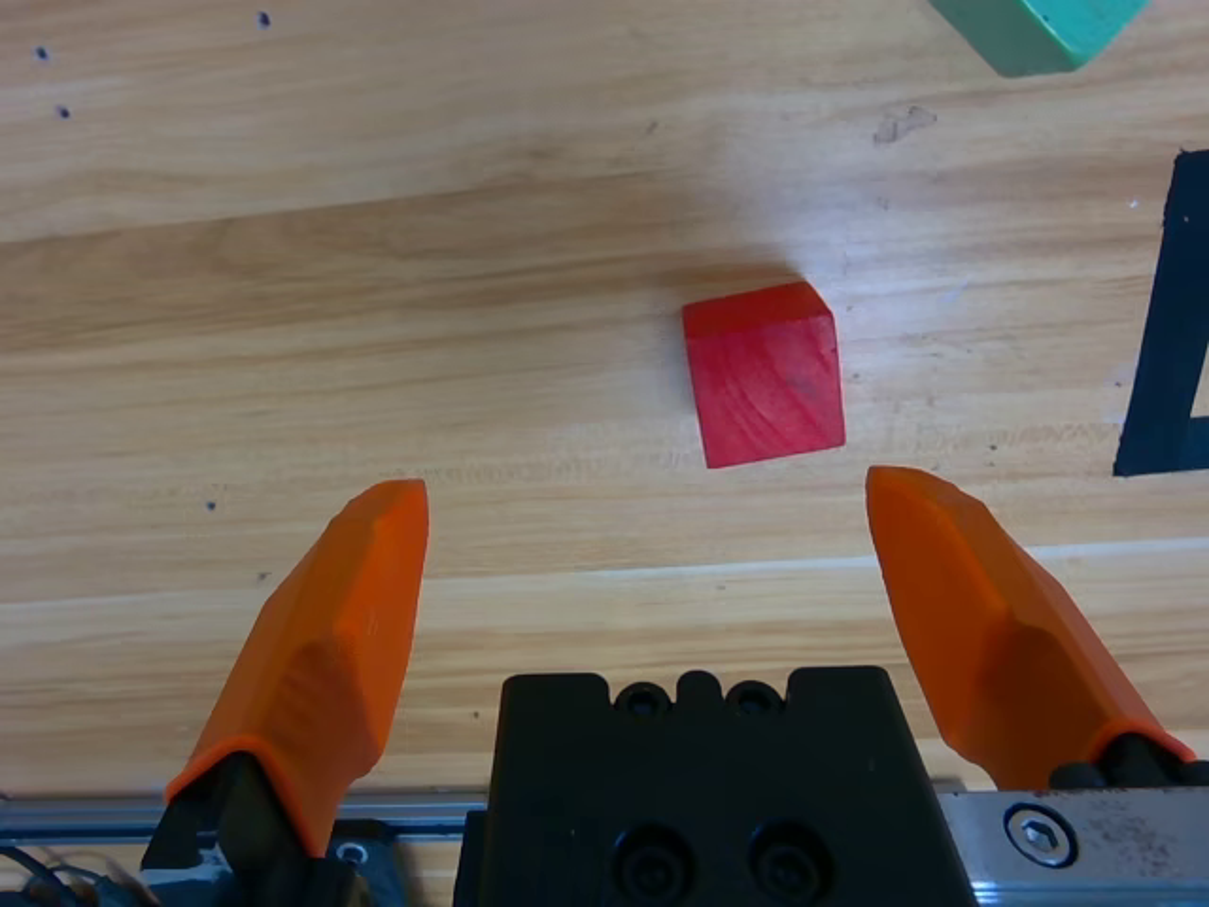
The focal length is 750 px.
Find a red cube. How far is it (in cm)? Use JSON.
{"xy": [762, 348], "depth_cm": 20.0}
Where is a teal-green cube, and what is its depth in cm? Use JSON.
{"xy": [1022, 36], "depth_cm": 17.6}
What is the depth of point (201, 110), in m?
0.22
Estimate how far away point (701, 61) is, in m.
0.21
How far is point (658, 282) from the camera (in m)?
0.23
